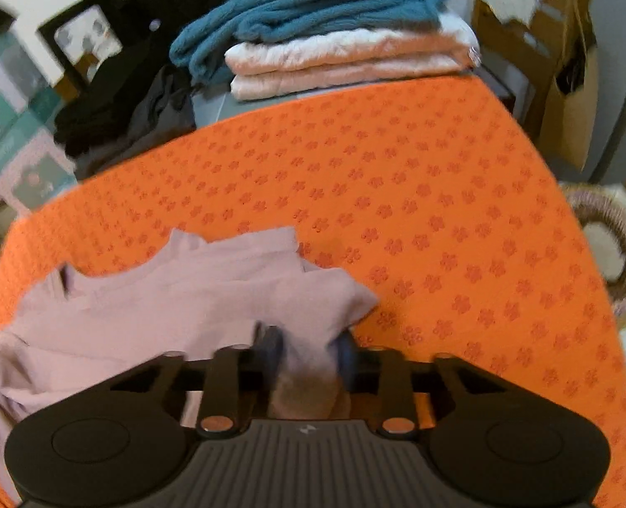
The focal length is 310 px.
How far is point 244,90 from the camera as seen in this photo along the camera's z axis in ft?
1.015

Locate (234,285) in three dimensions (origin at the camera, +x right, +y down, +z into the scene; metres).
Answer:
(-0.045, 0.018, 0.172)

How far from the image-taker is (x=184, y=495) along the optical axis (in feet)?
0.112

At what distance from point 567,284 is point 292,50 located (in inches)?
12.21

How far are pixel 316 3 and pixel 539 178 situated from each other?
0.257 meters

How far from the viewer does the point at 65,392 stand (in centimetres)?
16.9

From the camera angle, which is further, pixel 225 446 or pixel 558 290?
pixel 558 290

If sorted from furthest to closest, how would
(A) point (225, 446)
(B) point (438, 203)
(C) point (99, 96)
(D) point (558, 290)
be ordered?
1. (C) point (99, 96)
2. (B) point (438, 203)
3. (D) point (558, 290)
4. (A) point (225, 446)

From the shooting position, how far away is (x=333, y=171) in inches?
9.42

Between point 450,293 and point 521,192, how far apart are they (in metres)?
0.105

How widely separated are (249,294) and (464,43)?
0.308m

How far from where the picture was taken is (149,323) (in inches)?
7.00

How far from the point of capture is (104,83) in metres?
0.309

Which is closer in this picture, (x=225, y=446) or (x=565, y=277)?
(x=225, y=446)

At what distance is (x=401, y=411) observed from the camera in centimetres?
6.0

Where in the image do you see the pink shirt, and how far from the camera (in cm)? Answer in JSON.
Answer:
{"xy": [192, 294], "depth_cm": 17.7}

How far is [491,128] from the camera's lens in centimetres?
22.8

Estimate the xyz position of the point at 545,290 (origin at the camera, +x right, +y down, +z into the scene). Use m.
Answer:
(0.148, 0.022, 0.154)
